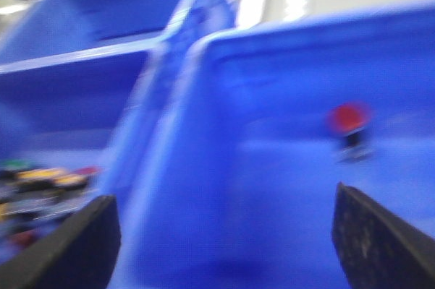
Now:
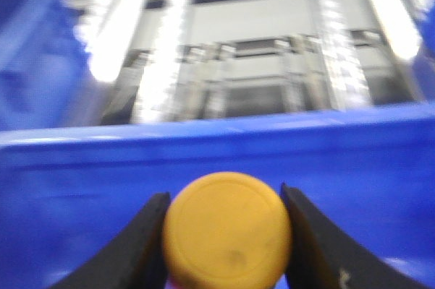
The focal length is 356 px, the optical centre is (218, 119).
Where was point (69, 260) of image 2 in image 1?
[243, 138]
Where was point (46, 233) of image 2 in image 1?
[230, 114]
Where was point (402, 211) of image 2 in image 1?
out of view
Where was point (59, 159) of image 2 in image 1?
[250, 48]
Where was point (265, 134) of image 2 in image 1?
[408, 12]
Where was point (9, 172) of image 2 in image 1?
[217, 60]
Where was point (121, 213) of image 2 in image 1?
[282, 101]
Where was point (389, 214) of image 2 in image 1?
out of view
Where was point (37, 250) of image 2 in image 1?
[227, 123]
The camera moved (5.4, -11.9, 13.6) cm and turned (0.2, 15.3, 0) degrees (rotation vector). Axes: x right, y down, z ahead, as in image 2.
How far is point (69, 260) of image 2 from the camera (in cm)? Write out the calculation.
Same point in image 1: (243, 138)
Lens distortion: small
Corrected for the turn = (243, 138) rotated by (-0.2, -15.3, 0) degrees = (147, 140)
Shift in y = 140 − 260 = -120 px
Pixels from centre = 140 − 119 = 21 px
Depth = (focal length × move down − pixels from centre × move ahead) ÷ shift = (356 × (-11.9) − 21 × 13.6) ÷ (-120) = (-4236.4 − 285.6) ÷ (-120) = -4522 ÷ (-120) = 37.7 cm
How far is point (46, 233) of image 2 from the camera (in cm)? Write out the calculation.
Same point in image 1: (230, 114)
Lens distortion: small
Corrected for the turn = (230, 114) rotated by (-0.2, -15.3, 0) degrees = (133, 115)
Shift in y = 115 − 233 = -118 px
Pixels from centre = 115 − 119 = -4 px
Depth = (focal length × move down − pixels from centre × move ahead) ÷ shift = (356 × (-11.9) − (-4) × 13.6) ÷ (-118) = (-4236.4 − (-54.4)) ÷ (-118) = -4182 ÷ (-118) = 35.4 cm
